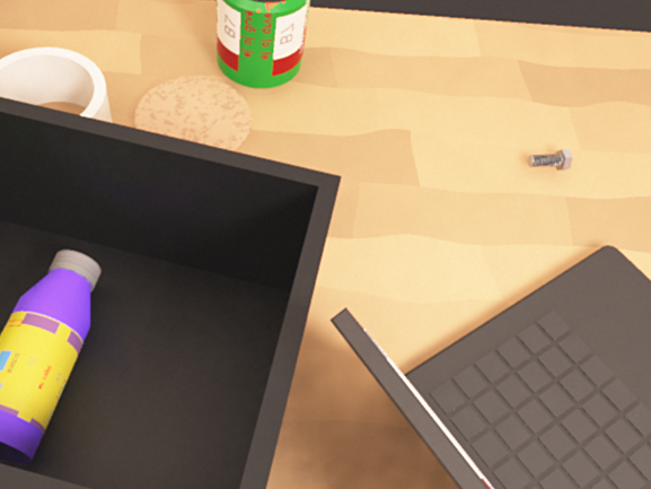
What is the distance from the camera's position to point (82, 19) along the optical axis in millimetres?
591

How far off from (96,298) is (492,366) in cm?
26.1

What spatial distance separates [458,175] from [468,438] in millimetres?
217

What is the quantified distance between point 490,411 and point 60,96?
396 mm

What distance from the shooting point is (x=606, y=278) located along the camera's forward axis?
495 millimetres

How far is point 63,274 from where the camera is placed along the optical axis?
40.4cm

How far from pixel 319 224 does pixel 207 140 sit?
0.21 metres

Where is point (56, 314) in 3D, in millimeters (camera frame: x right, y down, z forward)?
(-156, 41, 383)

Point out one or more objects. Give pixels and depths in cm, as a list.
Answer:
- bolt [552,159]: 55.3 cm
- bottle [31,363]: 36.4 cm
- coaster [196,112]: 54.2 cm

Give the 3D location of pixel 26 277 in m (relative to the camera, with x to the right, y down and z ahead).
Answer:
(-0.200, 0.022, 0.441)

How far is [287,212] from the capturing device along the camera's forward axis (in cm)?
39.2

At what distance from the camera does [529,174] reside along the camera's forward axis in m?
0.56

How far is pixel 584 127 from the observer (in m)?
0.59

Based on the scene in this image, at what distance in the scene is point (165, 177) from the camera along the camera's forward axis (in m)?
0.39

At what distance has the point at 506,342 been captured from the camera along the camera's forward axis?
1.488 ft
